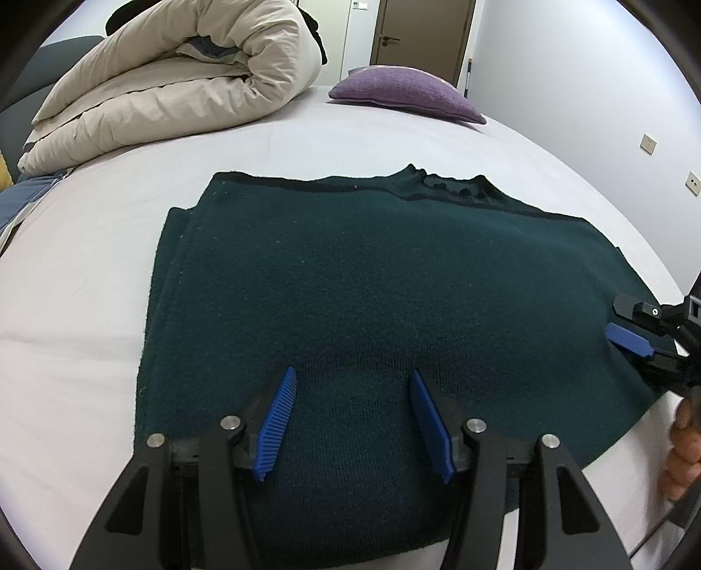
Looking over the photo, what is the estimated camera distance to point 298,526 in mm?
70

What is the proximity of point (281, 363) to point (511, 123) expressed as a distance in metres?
2.311

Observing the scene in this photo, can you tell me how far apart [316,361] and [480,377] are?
0.246 feet

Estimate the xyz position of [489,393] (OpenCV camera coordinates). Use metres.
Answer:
(0.064, 0.042, 0.106)

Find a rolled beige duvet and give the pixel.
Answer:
(175, 79)

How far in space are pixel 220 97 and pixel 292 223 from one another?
386mm

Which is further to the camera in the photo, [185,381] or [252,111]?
[252,111]

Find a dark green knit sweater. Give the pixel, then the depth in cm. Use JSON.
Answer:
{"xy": [372, 285], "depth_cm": 13.5}

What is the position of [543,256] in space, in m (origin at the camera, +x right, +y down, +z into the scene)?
(0.152, -0.035, 0.169)

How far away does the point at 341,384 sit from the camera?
4.19 inches

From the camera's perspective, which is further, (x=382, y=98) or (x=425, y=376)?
(x=382, y=98)

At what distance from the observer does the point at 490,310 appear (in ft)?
0.429

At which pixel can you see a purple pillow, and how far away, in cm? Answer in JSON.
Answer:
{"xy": [403, 92], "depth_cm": 52.6}

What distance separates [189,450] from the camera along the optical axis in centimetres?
6.3

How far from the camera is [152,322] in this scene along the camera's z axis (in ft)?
0.360

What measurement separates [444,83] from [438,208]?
676mm

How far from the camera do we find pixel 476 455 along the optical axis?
2.38 inches

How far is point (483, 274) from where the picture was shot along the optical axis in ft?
0.484

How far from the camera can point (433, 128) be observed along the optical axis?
0.470 metres

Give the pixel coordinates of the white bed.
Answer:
(87, 263)

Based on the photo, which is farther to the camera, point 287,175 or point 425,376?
point 287,175
